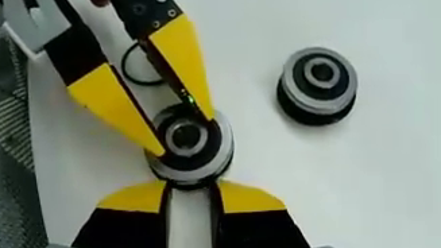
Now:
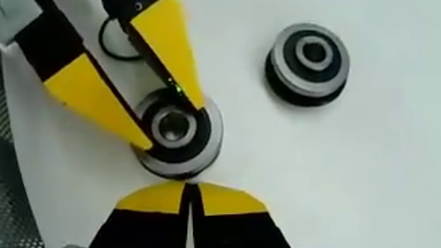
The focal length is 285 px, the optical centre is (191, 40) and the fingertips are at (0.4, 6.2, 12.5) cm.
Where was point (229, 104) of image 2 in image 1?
[242, 125]
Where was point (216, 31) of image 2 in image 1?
[231, 58]
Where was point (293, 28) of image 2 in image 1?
[302, 52]
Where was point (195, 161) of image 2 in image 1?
[206, 169]
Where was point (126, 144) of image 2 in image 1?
[140, 151]
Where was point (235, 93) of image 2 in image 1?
[248, 115]
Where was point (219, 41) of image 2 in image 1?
[233, 67]
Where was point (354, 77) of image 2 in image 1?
[362, 93]
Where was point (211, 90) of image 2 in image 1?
[222, 107]
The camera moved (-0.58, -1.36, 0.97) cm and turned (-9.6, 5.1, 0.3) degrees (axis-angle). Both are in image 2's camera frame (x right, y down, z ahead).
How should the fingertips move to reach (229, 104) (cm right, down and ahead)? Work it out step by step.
Match in image 1: (242, 125)
Lens distortion: small
Corrected for the turn = (242, 125) rotated by (9.6, -5.1, -0.3) degrees = (215, 74)
Disparity in y = 74 − 104 = -30 px
Pixels from centre = 74 − 40 = 34 px
Depth = (focal length × move down − pixels from centre × move ahead) ÷ disparity = (285 × (-1.36) − 34 × 0.97) ÷ (-30) = (-387.6 − 32.98) ÷ (-30) = -420.58 ÷ (-30) = 14.0 cm
Right of the camera = (x − centre x) × depth ÷ focal length = (229 − 191) × 14.0 ÷ 285 = 1.9 cm
Down from the camera = (y − centre y) × depth ÷ focal length = (104 − 40) × 14.0 ÷ 285 = 3.1 cm
Offset = (right, down, depth) − fingertips = (1.9, 3.1, 14.0) − (0.4, 6.2, 12.5) = (1.5, -3.1, 1.5) cm
Between the fingers? no
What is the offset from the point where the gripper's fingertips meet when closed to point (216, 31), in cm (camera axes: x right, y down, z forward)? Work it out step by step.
Match in image 1: (231, 58)
Lens distortion: small
Corrected for the turn = (231, 58) rotated by (9.6, -5.1, -0.3) degrees = (205, 10)
Disparity in y = 10 − 31 = -21 px
Pixels from centre = 10 − 40 = -30 px
Depth = (focal length × move down − pixels from centre × move ahead) ÷ disparity = (285 × (-1.36) − (-30) × 0.97) ÷ (-21) = (-387.6 − (-29.1)) ÷ (-21) = -358.5 ÷ (-21) = 17.1 cm
Right of the camera = (x − centre x) × depth ÷ focal length = (216 − 191) × 17.1 ÷ 285 = 1.5 cm
Down from the camera = (y − centre y) × depth ÷ focal length = (31 − 40) × 17.1 ÷ 285 = -0.5 cm
Offset = (right, down, depth) − fingertips = (1.5, -0.5, 17.1) − (0.4, 6.2, 12.5) = (1.1, -6.7, 4.6) cm
Between the fingers? no
